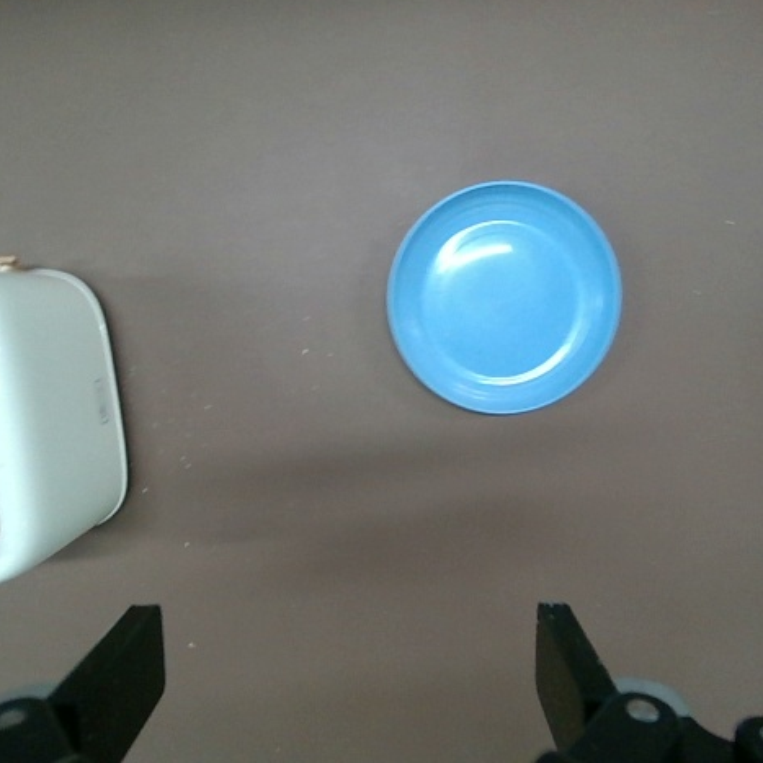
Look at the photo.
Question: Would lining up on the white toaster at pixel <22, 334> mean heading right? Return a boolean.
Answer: False

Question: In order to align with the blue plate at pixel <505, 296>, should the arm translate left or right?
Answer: Right

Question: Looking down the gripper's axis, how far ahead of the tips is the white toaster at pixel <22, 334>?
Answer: 28.7cm

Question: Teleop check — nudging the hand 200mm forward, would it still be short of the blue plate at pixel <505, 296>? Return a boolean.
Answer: True

